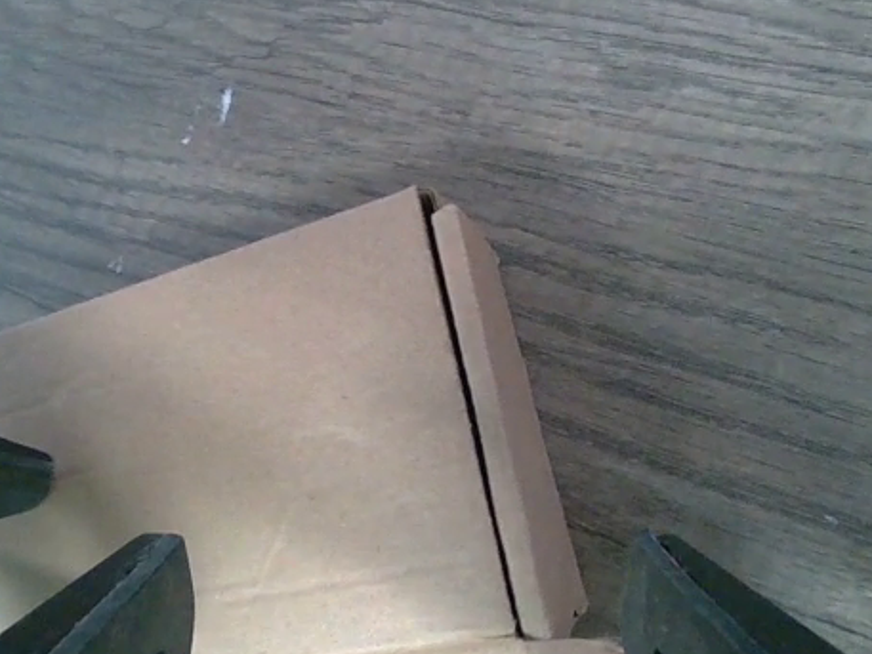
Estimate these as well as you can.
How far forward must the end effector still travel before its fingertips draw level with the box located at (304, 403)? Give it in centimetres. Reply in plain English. Close to 6.1 centimeters.
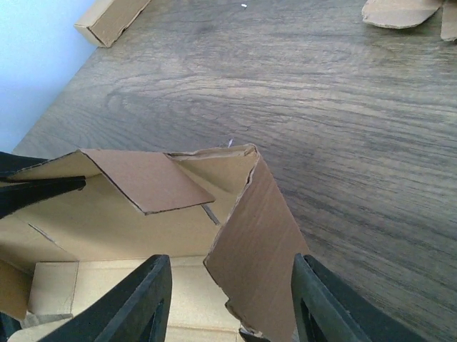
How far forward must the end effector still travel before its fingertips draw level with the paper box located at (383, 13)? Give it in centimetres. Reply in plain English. Close to 20.1 centimeters.
